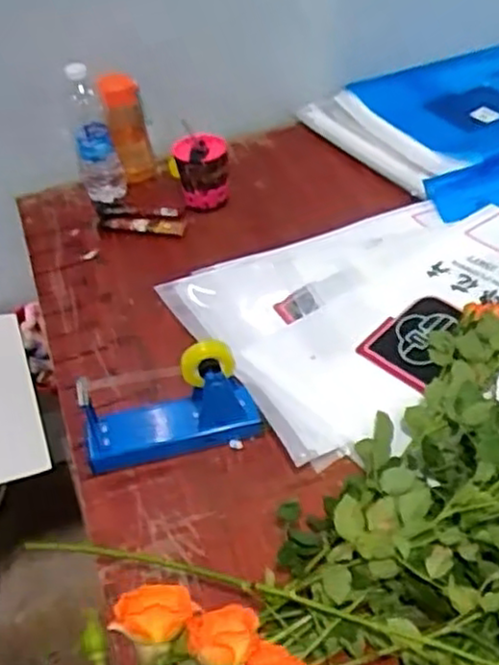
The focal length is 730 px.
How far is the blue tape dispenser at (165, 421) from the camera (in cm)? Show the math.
Opposite edges: (85, 450), (258, 408)
Real size ≈ 20.1 cm
Size in pixels = √((258 − 85)² + (450 − 408)²) = 178 px
Depth = focal length × real size ÷ size in pixels = 730 × 20.1 ÷ 178 = 82.4 cm
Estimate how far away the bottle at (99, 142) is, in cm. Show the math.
Opposite edges: (64, 66), (112, 204)
Real size ≈ 23.7 cm
Size in pixels = √((112 − 64)² + (204 − 66)²) = 146 px
Depth = focal length × real size ÷ size in pixels = 730 × 23.7 ÷ 146 = 118.5 cm
